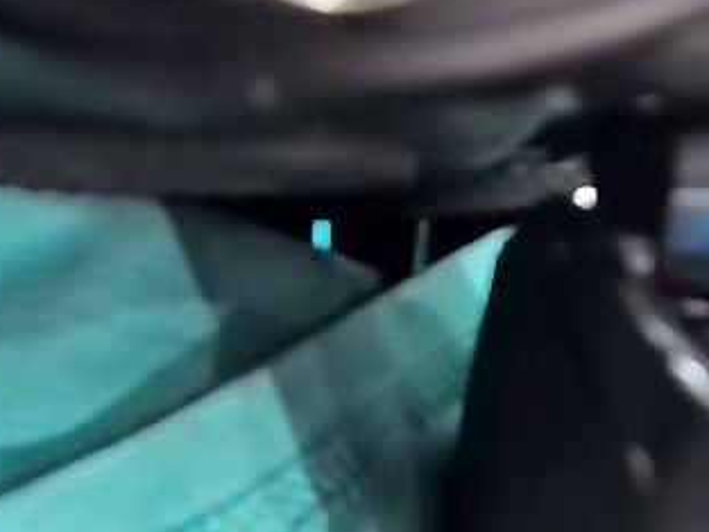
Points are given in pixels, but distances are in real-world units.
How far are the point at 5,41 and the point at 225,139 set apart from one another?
0.019 m

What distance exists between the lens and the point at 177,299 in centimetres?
8.3

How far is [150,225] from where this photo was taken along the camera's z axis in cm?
8.6

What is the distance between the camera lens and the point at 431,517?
0.270 ft

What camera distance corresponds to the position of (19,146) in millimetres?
64

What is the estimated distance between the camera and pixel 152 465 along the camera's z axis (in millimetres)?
74

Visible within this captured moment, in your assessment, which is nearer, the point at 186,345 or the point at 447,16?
the point at 447,16

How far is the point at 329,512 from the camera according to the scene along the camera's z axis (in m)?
0.077

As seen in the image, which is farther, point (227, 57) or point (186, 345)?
point (186, 345)

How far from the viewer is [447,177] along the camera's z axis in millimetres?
65

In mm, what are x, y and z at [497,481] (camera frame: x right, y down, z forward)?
(13, 20, 64)

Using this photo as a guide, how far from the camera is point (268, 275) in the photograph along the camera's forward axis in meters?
0.085

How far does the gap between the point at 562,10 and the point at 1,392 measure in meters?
0.073

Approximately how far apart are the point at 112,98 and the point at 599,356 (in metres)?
0.043

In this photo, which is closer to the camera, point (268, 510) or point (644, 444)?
point (644, 444)

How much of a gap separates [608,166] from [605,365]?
0.66 inches

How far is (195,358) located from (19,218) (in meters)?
0.031

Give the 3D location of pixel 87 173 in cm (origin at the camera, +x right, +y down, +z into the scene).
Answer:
(-2.8, -1.0, 6.8)

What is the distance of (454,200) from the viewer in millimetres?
76

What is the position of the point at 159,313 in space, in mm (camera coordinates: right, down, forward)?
(-24, 6, 82)
